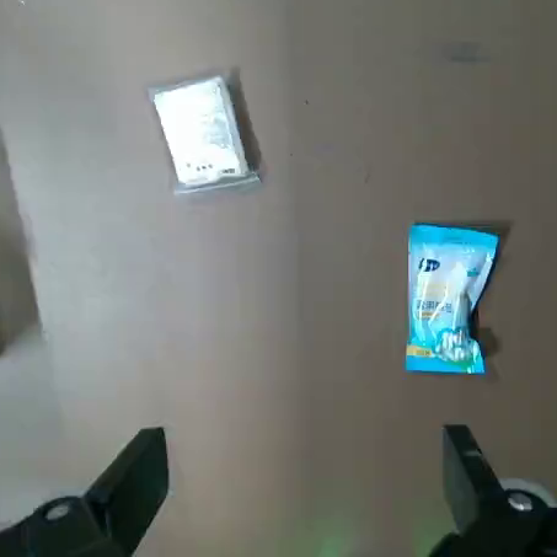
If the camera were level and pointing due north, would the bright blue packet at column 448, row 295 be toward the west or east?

east

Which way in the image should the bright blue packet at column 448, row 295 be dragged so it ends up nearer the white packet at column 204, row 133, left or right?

left

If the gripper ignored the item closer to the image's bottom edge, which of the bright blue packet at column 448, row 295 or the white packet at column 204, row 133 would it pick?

the white packet

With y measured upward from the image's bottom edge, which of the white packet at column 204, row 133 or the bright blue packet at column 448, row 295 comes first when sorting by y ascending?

the bright blue packet

